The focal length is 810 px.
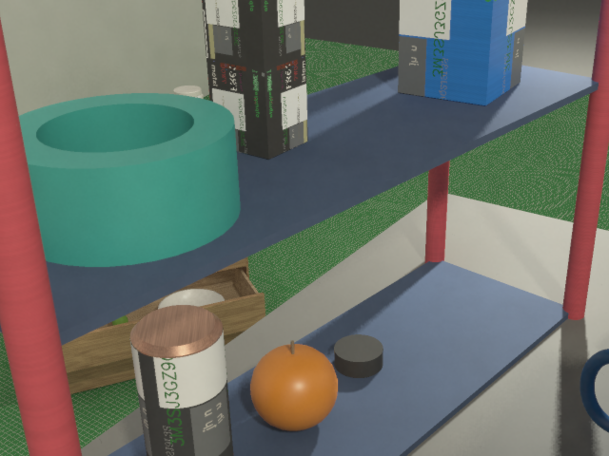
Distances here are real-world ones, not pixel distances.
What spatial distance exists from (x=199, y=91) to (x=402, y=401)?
5.724ft

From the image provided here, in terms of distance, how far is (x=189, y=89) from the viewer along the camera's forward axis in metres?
2.251

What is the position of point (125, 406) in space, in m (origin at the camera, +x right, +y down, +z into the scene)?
(-0.465, 0.463, 2.132)

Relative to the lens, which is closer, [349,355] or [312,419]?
[312,419]

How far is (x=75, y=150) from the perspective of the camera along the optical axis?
1.434 feet

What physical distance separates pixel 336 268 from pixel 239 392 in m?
0.225

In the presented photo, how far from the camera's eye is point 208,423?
47.8cm

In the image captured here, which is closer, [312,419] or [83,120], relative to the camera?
[83,120]

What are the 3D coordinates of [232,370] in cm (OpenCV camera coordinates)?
(-5.9, 11.7, 66.9)

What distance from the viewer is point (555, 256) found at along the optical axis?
831 mm

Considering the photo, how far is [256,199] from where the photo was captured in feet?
1.445

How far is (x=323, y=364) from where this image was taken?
22.63 inches

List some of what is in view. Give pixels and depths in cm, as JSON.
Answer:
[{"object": "cap", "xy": [358, 356], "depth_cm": 64.4}]

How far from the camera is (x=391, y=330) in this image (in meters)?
0.706

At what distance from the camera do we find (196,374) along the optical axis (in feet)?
1.510

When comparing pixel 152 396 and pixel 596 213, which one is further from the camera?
pixel 596 213

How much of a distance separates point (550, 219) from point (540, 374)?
305 mm

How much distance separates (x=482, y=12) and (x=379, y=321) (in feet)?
0.948
